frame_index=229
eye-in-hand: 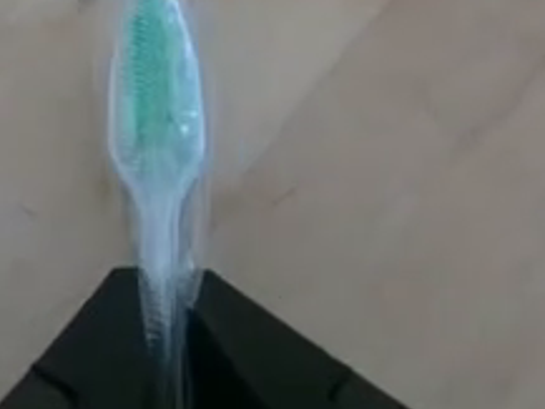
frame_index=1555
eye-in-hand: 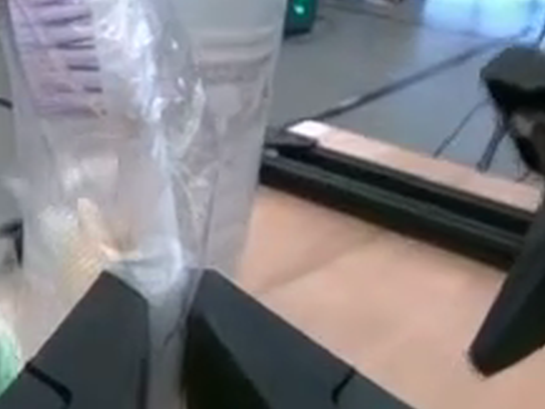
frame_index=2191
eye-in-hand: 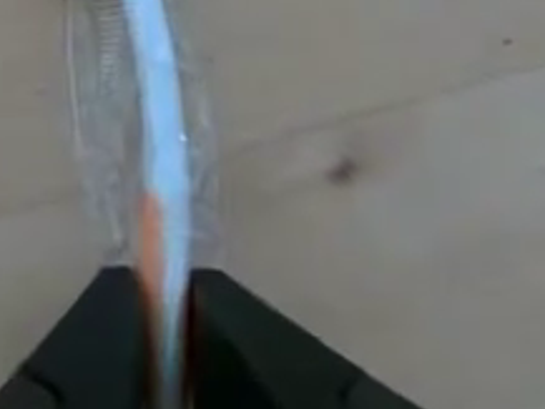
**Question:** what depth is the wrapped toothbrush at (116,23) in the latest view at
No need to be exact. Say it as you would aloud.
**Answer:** ten centimetres

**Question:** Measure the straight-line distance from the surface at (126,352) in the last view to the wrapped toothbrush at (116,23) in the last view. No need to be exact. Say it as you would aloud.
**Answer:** four centimetres

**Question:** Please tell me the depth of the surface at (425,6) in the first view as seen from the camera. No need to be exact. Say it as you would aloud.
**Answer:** fifteen centimetres

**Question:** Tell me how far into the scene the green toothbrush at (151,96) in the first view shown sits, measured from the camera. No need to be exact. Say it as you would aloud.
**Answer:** twelve centimetres

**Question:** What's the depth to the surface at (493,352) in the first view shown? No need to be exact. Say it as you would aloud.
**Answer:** thirteen centimetres

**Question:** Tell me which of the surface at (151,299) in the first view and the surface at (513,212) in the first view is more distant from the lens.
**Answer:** the surface at (513,212) in the first view

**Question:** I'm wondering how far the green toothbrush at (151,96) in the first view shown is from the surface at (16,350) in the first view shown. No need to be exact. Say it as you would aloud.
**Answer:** four centimetres

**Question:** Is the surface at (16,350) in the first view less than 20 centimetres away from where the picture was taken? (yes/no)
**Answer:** yes

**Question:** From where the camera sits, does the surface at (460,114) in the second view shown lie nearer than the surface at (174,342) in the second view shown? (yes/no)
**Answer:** no

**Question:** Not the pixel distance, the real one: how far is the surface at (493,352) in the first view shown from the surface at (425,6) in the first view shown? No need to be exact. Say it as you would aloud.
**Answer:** six centimetres

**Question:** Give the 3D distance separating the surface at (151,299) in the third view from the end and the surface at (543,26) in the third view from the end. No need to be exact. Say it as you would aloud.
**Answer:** nine centimetres

